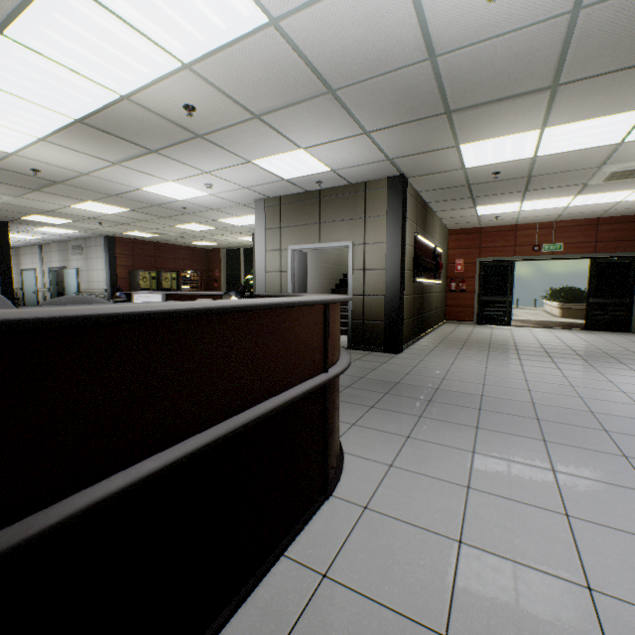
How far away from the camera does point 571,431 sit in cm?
282

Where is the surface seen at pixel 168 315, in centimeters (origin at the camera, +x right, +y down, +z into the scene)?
(-40, -1, 85)

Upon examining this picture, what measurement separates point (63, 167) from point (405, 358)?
22.2 ft

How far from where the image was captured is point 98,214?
9.00 meters

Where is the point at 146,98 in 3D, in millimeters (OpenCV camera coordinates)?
(-1854, -2370, 3439)

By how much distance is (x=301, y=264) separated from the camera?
289 inches

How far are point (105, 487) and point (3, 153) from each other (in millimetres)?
6618

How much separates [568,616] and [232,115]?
4.80 meters

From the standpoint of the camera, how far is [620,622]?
1205 mm

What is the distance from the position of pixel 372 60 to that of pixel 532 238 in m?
9.46

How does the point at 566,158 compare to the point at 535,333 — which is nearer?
the point at 566,158

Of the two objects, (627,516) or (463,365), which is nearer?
(627,516)

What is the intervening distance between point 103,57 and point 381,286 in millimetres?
4841

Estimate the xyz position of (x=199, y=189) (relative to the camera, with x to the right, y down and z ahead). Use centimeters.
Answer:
(-244, -267, 660)

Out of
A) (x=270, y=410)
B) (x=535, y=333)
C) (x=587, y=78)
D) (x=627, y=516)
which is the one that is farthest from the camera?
(x=535, y=333)

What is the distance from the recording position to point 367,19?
2410mm

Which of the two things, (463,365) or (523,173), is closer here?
(463,365)

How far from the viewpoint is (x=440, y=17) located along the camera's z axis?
94.1 inches

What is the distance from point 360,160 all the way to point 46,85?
12.8ft

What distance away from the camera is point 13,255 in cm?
1728

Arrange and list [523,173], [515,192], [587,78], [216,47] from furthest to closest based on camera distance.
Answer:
[515,192] → [523,173] → [587,78] → [216,47]

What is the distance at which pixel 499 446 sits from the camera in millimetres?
2535

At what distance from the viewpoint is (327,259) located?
33.6ft
